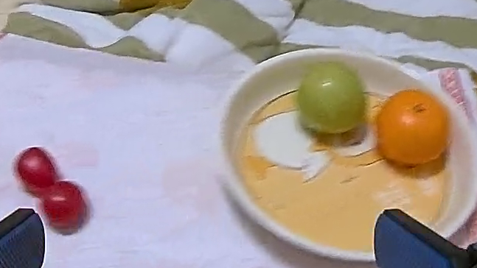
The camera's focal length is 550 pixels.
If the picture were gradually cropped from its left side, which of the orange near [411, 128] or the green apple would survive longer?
the orange
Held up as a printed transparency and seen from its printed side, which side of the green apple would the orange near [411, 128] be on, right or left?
right
